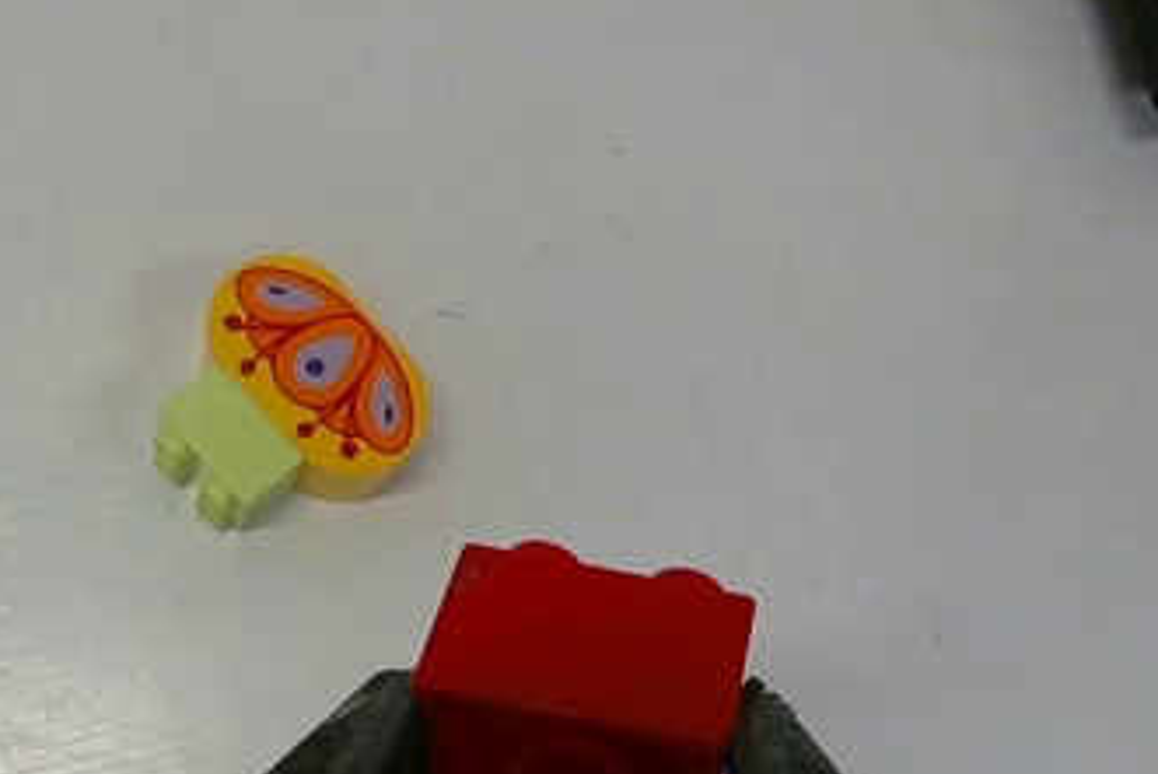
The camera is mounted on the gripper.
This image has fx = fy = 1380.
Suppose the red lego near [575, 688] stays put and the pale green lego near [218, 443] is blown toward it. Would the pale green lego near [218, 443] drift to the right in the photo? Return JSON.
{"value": "yes"}
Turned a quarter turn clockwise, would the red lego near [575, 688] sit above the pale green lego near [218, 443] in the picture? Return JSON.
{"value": "no"}
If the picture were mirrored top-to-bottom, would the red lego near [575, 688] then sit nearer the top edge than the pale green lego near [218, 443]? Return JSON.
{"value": "yes"}
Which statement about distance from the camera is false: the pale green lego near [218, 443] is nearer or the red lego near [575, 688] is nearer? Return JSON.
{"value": "the pale green lego is nearer"}
